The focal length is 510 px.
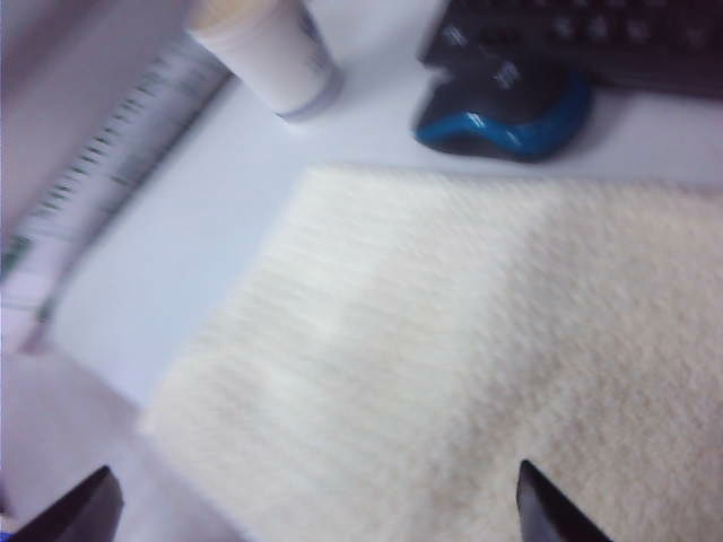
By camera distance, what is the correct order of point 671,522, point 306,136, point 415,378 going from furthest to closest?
1. point 306,136
2. point 415,378
3. point 671,522

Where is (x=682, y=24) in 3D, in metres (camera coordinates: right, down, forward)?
(0.141, -0.110, 0.230)

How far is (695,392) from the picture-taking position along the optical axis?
0.538 ft

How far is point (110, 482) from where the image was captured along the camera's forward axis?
8.8cm

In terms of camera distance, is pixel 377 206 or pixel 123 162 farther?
pixel 123 162

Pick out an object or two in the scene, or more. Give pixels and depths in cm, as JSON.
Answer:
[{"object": "mouse", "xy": [508, 108], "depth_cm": 25.1}]

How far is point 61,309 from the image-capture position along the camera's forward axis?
1.369ft

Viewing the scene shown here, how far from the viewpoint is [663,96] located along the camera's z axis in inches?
9.49

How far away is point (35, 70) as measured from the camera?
470 mm

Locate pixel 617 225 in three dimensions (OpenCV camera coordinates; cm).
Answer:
(10.0, -1.8, 20.7)

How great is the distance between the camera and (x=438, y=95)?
0.296 meters

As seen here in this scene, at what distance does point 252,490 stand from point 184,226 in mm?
232

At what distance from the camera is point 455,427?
19.1 centimetres

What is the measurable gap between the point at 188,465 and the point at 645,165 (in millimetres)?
255

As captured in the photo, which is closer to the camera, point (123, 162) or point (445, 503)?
point (445, 503)

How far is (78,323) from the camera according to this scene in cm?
39.3

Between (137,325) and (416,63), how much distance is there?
0.267 m

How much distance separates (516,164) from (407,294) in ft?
0.305
